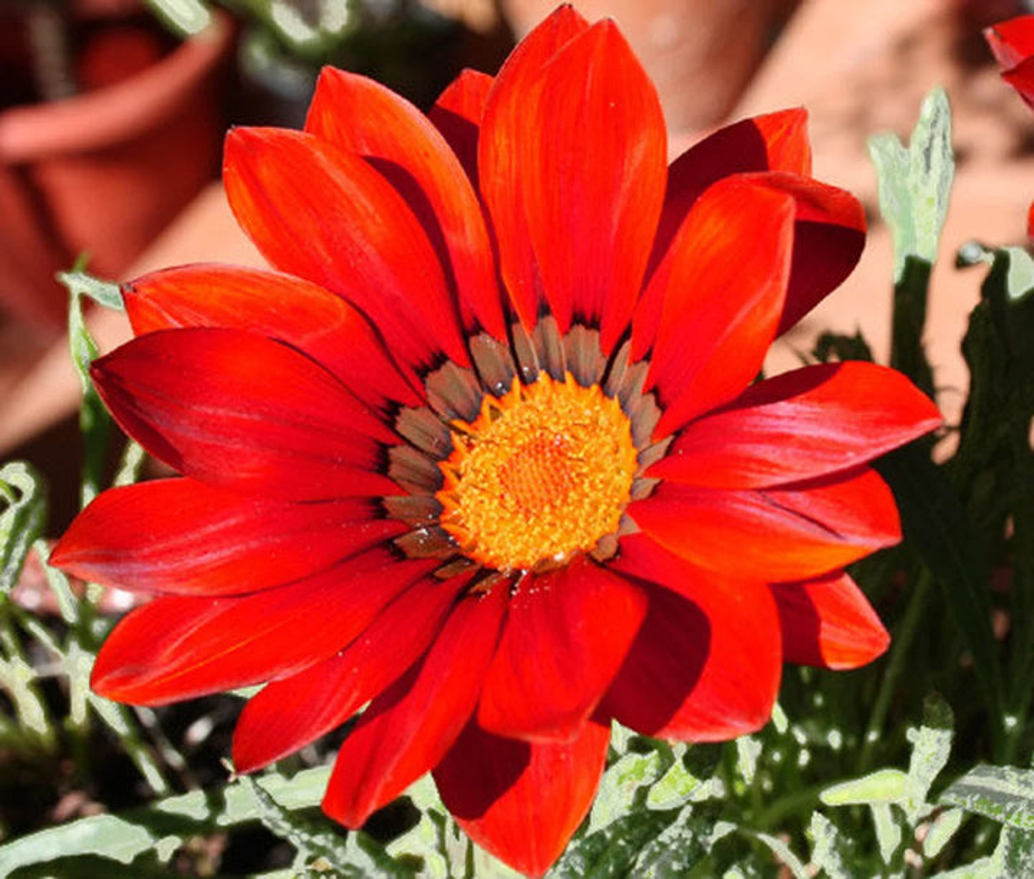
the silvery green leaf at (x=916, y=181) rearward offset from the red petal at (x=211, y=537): 2.8 centimeters.
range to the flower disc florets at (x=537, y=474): 20.7 centimeters.
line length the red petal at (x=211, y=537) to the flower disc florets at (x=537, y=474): 4.0 centimeters.
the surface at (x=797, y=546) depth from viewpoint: 16.4 centimeters.
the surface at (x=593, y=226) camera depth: 18.5 centimeters.
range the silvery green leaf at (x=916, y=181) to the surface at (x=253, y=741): 8.4 centimeters.
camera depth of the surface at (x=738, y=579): 16.6 centimeters.
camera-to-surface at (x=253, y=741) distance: 16.9 centimeters.
